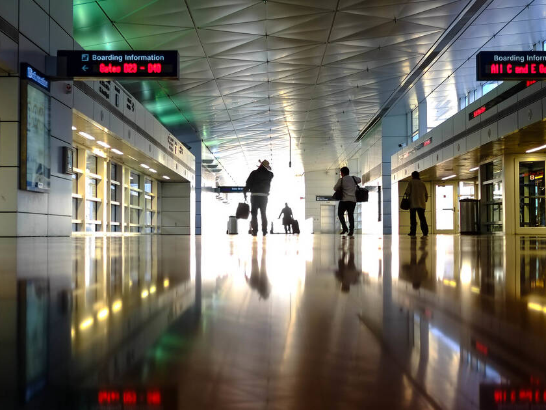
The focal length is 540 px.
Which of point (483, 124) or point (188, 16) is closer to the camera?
point (188, 16)

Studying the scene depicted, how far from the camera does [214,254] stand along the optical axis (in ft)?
13.1

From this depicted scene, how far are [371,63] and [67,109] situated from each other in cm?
1106

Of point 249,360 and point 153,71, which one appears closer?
point 249,360

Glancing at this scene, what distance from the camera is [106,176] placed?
22.0 m

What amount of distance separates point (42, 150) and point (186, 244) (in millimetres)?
6209

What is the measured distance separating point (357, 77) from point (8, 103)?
13.8 metres

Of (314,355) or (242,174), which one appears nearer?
(314,355)

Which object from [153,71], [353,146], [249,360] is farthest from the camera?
[353,146]

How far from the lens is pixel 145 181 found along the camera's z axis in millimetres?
28808

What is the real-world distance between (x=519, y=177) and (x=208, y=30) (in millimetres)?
12141

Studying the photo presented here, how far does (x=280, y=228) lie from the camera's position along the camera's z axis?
56.0 metres

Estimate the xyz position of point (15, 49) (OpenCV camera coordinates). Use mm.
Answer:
(-4888, -2957, 10470)

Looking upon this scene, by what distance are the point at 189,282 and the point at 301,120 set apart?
27.5 m

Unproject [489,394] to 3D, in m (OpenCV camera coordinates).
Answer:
(0.21, 0.19, 0.52)

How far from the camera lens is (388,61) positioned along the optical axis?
63.3 ft

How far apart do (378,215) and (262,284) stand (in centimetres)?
3084

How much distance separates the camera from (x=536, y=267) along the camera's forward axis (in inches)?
104

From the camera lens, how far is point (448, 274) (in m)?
2.13

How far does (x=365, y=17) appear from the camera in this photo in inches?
602

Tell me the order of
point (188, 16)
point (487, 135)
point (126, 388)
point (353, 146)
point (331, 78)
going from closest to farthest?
point (126, 388) < point (188, 16) < point (487, 135) < point (331, 78) < point (353, 146)

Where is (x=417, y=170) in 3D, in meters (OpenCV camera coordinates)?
(6.92, -1.66, 25.59)

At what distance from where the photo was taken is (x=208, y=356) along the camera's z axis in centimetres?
65
